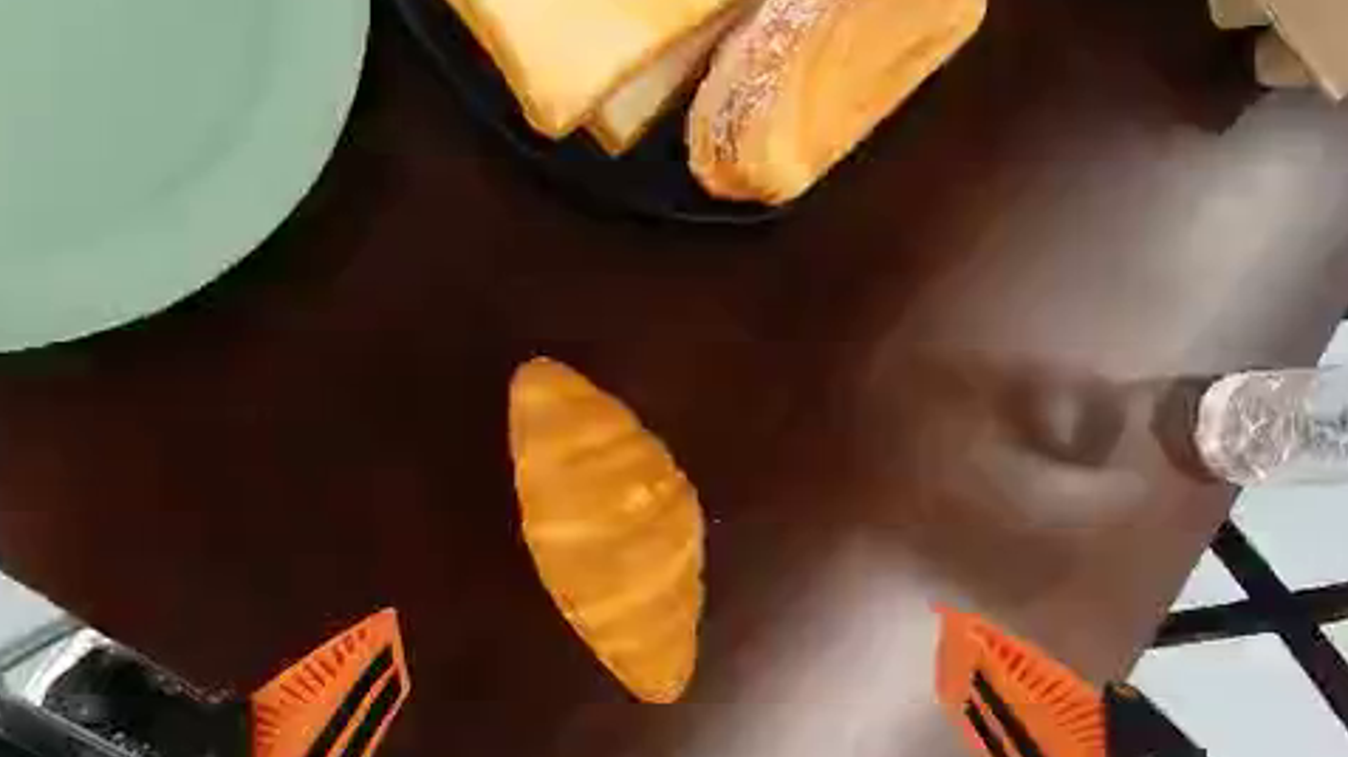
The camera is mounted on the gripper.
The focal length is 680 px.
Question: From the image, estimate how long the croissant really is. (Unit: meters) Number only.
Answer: 0.13

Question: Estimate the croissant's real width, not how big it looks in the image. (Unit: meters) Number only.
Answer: 0.07

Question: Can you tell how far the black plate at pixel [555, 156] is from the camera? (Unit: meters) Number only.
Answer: 0.26

